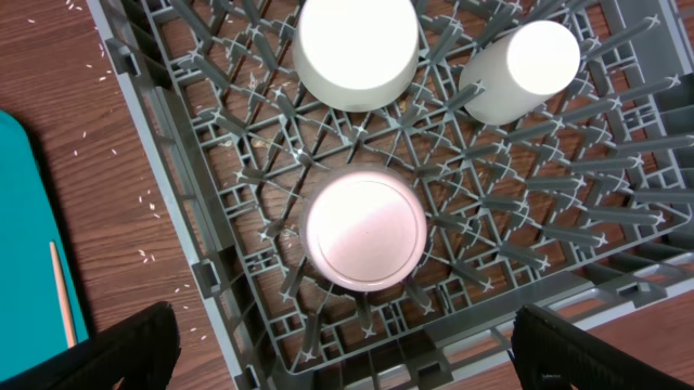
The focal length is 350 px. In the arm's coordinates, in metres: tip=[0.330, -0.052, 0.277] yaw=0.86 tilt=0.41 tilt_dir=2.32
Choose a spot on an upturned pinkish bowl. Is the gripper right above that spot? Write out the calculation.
Upturned pinkish bowl: at (367, 230)
Where the gripper would land: (333, 231)
Error right in the picture ≈ 0.026 m
Error up in the picture ≈ 0.002 m
Picture right, in the arm's axes = (cos(yaw), sin(yaw)) = (cos(0.86), sin(0.86)) = (0.652, 0.758)
Picture up, in the arm's axes = (-sin(yaw), cos(yaw)) = (-0.758, 0.652)
Move = error right × picture right + error up × picture up = 0.026 × (0.652, 0.758) + 0.002 × (-0.758, 0.652) = (0.015, 0.021) m
Target = tip + move = (0.330, -0.052) + (0.015, 0.021) = (0.345, -0.031) m
Length of the move = √(0.015² + 0.021²) = 0.026 m
Lined up (within 0.02 m)? 0.026 ≥ 0.02, so no
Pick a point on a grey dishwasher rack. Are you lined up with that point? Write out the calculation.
Grey dishwasher rack: at (217, 293)
Where the gripper would land: (333, 231)
Error right in the picture ≈ -0.095 m
Error up in the picture ≈ -0.052 m
Picture right, in the arm's axes = (cos(yaw), sin(yaw)) = (cos(0.86), sin(0.86)) = (0.652, 0.758)
Picture up, in the arm's axes = (-sin(yaw), cos(yaw)) = (-0.758, 0.652)
Move = error right × picture right + error up × picture up = -0.095 × (0.652, 0.758) + (-0.052) × (-0.758, 0.652) = (-0.023, -0.106) m
Target = tip + move = (0.330, -0.052) + (-0.023, -0.106) = (0.307, -0.158) m
Length of the move = √((-0.023)² + (-0.106)²) = 0.108 m
Lined up (within 0.02 m)? 0.108 ≥ 0.02, so no
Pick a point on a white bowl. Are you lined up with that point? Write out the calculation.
White bowl: at (358, 49)
Where the gripper would land: (333, 231)
Error right in the picture ≈ 0.019 m
Error up in the picture ≈ 0.145 m
Picture right, in the arm's axes = (cos(yaw), sin(yaw)) = (cos(0.86), sin(0.86)) = (0.652, 0.758)
Picture up, in the arm's axes = (-sin(yaw), cos(yaw)) = (-0.758, 0.652)
Move = error right × picture right + error up × picture up = 0.019 × (0.652, 0.758) + 0.145 × (-0.758, 0.652) = (-0.098, 0.109) m
Target = tip + move = (0.330, -0.052) + (-0.098, 0.109) = (0.232, 0.057) m
Length of the move = √((-0.098)² + 0.109²) = 0.147 m
Lined up (within 0.02 m)? 0.147 ≥ 0.02, so no
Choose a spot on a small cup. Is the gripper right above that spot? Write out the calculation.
Small cup: at (521, 66)
Where the gripper would land: (333, 231)
Error right in the picture ≈ 0.138 m
Error up in the picture ≈ 0.126 m
Picture right, in the arm's axes = (cos(yaw), sin(yaw)) = (cos(0.86), sin(0.86)) = (0.652, 0.758)
Picture up, in the arm's axes = (-sin(yaw), cos(yaw)) = (-0.758, 0.652)
Move = error right × picture right + error up × picture up = 0.138 × (0.652, 0.758) + 0.126 × (-0.758, 0.652) = (-0.006, 0.187) m
Target = tip + move = (0.330, -0.052) + (-0.006, 0.187) = (0.324, 0.135) m
Length of the move = √((-0.006)² + 0.187²) = 0.187 m
Lined up (within 0.02 m)? 0.187 ≥ 0.02, so no
